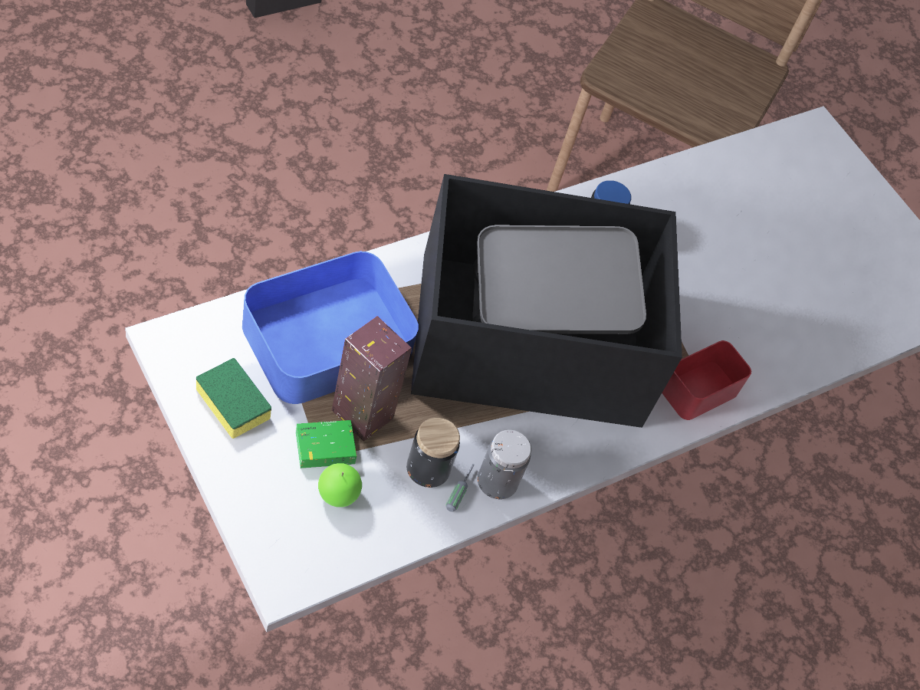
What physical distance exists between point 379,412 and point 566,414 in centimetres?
33.7

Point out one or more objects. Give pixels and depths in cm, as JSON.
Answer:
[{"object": "jar", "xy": [433, 452], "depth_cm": 205.2}, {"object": "bin", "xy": [706, 379], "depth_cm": 235.5}]

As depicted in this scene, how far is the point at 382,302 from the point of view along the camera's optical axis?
2325mm

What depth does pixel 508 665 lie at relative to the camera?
9.489ft

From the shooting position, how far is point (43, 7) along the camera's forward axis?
3730mm

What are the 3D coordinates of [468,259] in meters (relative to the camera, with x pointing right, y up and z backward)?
(0.016, 0.153, -2.396)

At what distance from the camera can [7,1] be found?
3.717 metres

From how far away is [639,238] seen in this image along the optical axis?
7.614 ft

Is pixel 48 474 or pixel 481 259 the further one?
pixel 48 474

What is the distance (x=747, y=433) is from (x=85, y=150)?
1.848m

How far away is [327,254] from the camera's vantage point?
3425 millimetres

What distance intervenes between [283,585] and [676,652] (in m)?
1.269

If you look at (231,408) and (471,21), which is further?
(471,21)

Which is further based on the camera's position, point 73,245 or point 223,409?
point 73,245

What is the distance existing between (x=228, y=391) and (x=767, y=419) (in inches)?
66.81

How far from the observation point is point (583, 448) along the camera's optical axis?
87.96 inches

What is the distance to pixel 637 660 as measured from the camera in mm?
2951

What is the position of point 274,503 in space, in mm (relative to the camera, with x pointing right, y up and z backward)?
(-289, -246, -2079)
